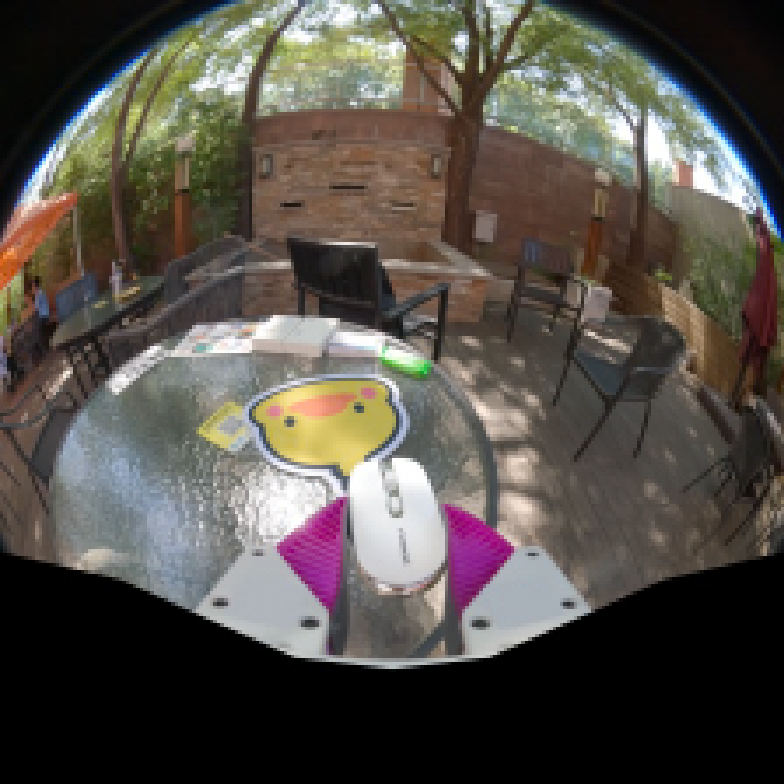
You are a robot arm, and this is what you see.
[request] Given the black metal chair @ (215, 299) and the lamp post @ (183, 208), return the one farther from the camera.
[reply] lamp post
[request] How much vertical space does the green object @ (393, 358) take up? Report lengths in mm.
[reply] 22
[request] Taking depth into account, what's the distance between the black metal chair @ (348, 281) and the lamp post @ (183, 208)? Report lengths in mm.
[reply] 3018
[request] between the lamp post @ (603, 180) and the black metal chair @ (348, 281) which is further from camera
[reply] lamp post
